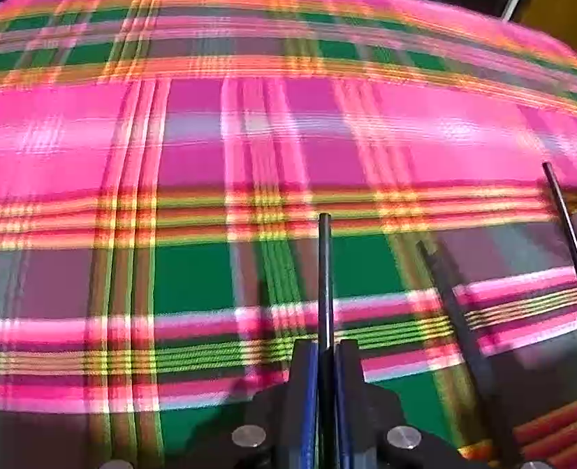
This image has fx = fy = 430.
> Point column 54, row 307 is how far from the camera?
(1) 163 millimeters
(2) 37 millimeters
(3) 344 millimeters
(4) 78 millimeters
1
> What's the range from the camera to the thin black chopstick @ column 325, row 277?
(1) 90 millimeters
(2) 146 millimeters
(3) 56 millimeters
2
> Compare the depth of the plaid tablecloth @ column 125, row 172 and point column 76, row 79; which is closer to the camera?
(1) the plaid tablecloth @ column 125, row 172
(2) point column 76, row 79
1
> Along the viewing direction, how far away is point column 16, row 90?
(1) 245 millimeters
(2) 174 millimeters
1
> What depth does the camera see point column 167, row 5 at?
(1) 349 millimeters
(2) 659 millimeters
1
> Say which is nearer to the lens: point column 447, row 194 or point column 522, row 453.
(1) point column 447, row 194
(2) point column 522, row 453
2
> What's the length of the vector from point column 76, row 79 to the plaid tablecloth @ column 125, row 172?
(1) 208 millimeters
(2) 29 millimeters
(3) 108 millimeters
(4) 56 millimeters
3
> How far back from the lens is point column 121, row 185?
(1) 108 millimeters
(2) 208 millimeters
2
